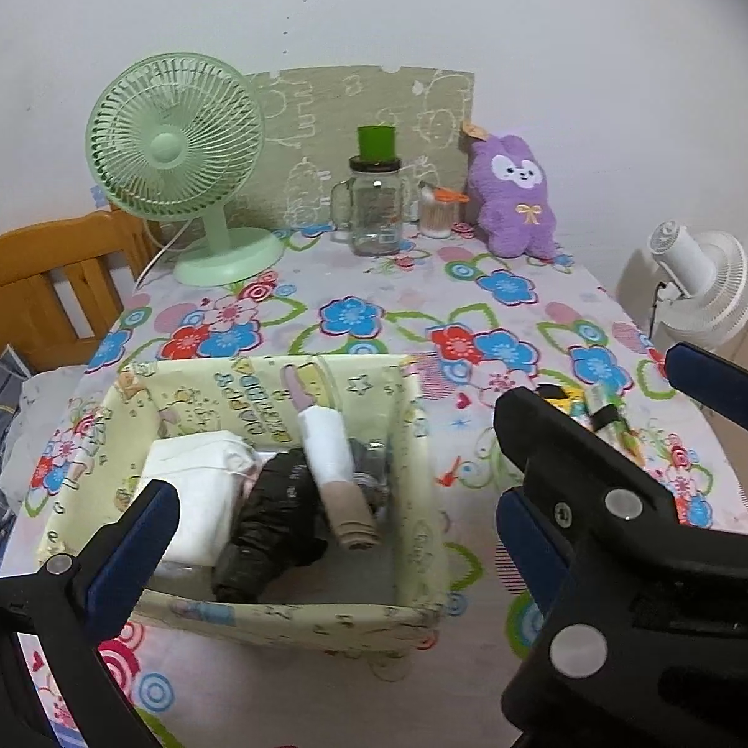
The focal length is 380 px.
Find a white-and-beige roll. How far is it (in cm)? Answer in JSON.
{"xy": [335, 469], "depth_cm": 19.9}
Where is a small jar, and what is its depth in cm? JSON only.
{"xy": [436, 214], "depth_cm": 55.1}
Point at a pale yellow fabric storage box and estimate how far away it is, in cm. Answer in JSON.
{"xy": [413, 456], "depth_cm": 18.0}
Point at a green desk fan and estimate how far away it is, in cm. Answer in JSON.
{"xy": [176, 152], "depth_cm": 33.6}
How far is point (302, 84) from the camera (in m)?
0.470
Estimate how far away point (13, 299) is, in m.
0.634
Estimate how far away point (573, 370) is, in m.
0.342
